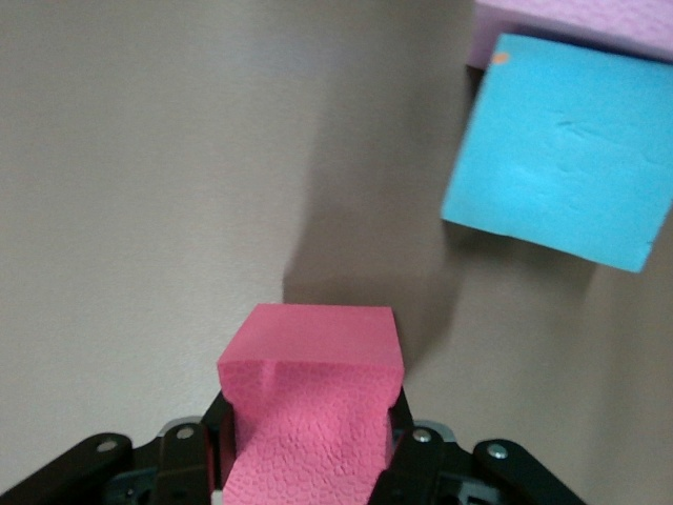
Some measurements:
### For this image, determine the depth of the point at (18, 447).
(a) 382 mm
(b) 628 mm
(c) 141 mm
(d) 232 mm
(d) 232 mm

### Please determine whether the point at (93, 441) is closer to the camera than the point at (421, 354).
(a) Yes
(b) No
(a) Yes

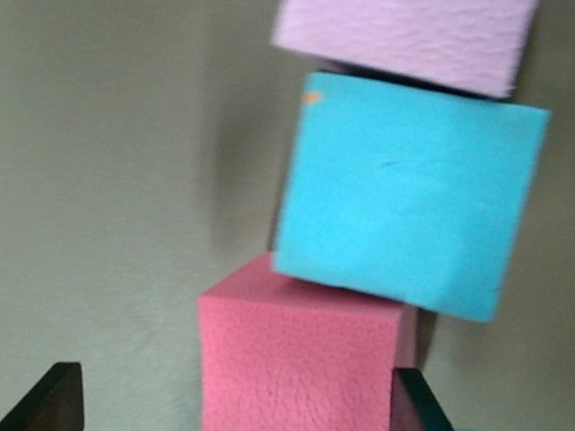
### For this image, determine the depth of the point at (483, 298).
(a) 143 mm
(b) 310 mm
(a) 143 mm

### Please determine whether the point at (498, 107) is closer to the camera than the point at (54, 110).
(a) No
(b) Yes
(b) Yes

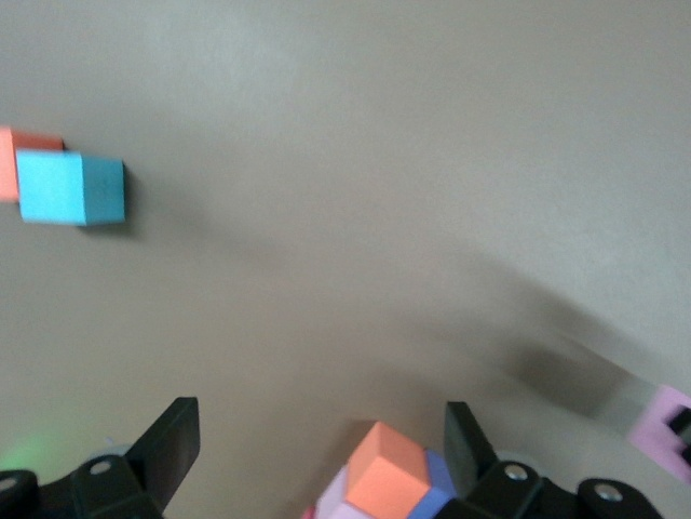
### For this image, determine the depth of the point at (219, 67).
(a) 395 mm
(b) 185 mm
(a) 395 mm

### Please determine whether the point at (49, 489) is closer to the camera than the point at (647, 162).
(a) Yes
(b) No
(a) Yes

